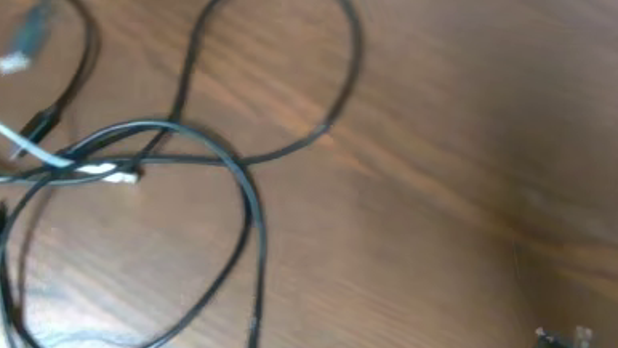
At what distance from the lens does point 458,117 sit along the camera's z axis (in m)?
0.424

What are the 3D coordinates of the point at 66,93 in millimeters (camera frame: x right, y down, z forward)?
(-185, -61, 382)

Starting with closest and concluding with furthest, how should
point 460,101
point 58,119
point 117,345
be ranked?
point 117,345, point 58,119, point 460,101

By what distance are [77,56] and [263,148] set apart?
0.161 m

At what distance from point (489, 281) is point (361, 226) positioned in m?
0.103

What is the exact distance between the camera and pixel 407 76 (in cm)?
42.7

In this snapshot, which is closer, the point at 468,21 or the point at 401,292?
the point at 401,292

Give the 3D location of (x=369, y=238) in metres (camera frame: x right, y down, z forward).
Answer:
(0.043, 0.048, 0.390)

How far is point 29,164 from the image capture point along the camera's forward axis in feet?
1.197

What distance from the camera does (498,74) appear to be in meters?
0.439

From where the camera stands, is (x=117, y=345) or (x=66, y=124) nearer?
(x=117, y=345)

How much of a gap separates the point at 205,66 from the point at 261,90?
0.048m

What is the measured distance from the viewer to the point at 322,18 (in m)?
0.428

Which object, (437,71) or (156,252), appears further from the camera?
(437,71)

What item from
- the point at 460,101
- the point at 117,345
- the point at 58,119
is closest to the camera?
the point at 117,345

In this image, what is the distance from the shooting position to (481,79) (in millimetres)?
436

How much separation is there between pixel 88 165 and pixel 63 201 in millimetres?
32

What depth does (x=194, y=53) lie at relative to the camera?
0.405 metres

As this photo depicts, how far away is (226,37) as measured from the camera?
412 mm

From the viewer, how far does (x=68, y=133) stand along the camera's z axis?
0.375 meters

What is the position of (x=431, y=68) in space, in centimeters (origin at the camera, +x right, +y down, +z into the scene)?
(9.6, -8.3, 43.2)

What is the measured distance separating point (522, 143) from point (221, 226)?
0.797ft

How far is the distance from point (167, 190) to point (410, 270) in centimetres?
18.9
